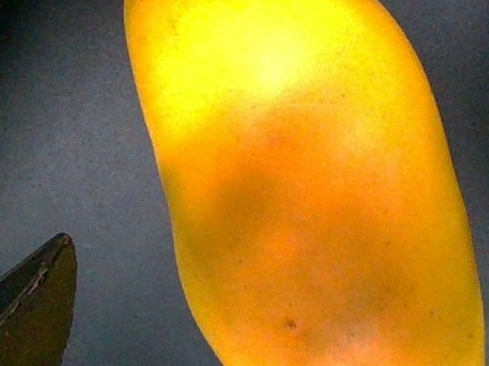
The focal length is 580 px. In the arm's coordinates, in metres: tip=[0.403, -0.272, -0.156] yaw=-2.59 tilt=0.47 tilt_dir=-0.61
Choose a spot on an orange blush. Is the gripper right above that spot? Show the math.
Orange blush: pixel (302, 188)
Going straight down, the gripper lands at: (314, 252)
Offset right in the picture: about -0.002 m
Offset up in the picture: about 0.012 m
Picture right, in the arm's axes = (cos(yaw), sin(yaw)) = (cos(-2.59), sin(-2.59)) = (-0.852, -0.524)
Picture up, in the arm's axes = (-sin(yaw), cos(yaw)) = (0.524, -0.852)
Move = offset right * picture right + offset up * picture up = -0.002 * (-0.852, -0.524) + 0.012 * (0.524, -0.852) = (0.008, -0.009) m
New position = tip + move = (0.403, -0.272) + (0.008, -0.009) = (0.411, -0.281) m
Distance to move = sqrt(0.008^2 + (-0.009)^2) = 0.012 m
Lined up (within 0.02 m)? 0.012 < 0.02, so yes
